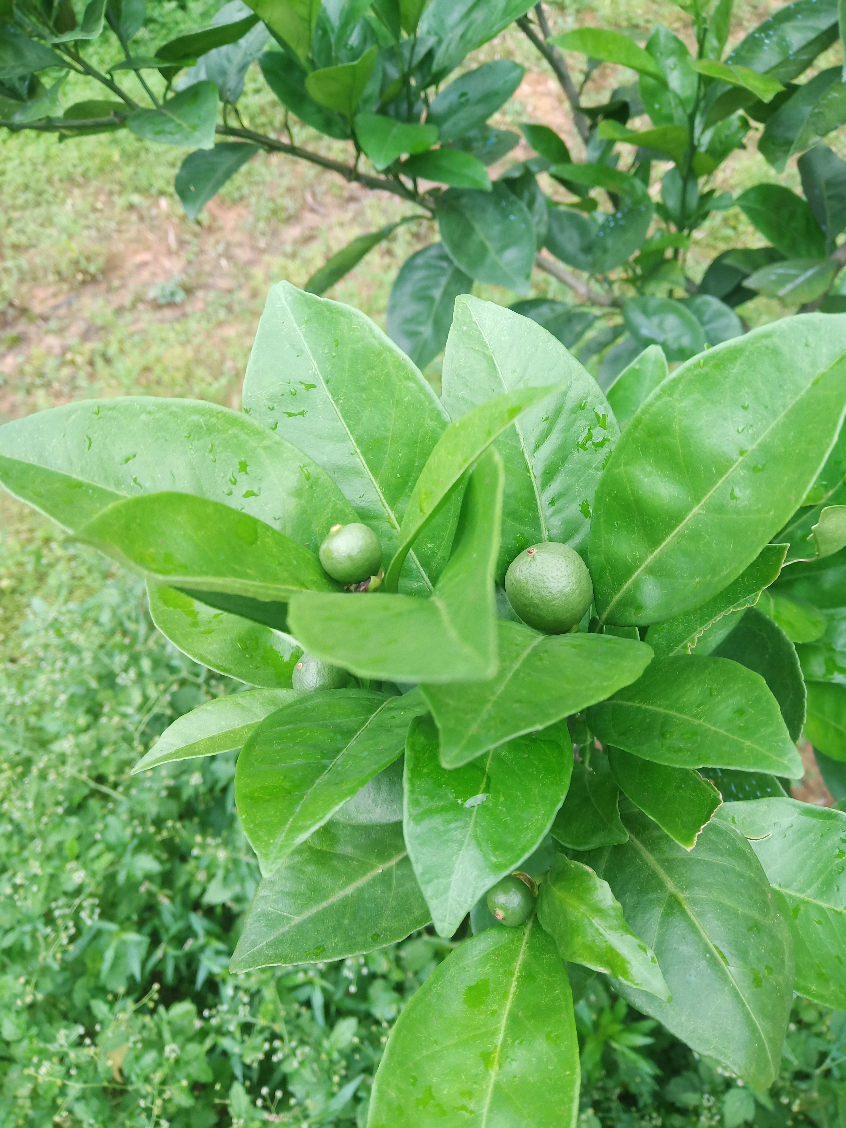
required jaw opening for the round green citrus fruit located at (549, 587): 0.023 meters.
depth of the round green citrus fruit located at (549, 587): 0.269 meters.
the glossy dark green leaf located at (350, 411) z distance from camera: 0.288 meters.
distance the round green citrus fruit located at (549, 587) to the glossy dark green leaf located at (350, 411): 0.071 meters.
